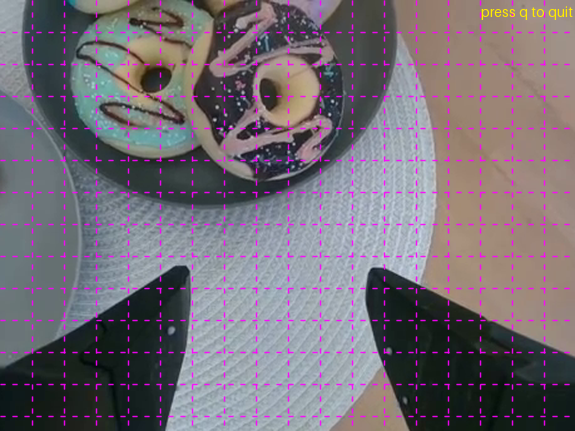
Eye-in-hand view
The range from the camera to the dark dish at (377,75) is two hundred seventeen millimetres.
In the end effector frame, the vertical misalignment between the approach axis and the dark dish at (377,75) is fifty-five millimetres up.
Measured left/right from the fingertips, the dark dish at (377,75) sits sixty millimetres right.
